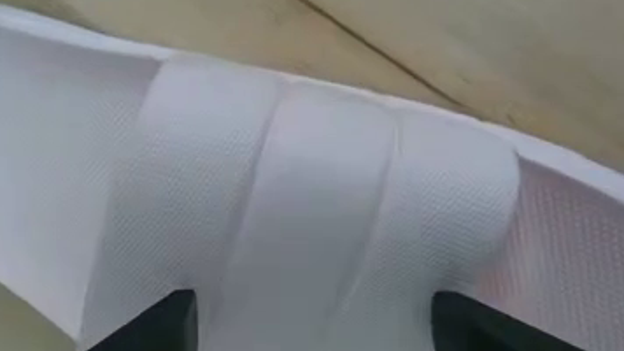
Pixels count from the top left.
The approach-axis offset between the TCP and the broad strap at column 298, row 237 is 14 millimeters.
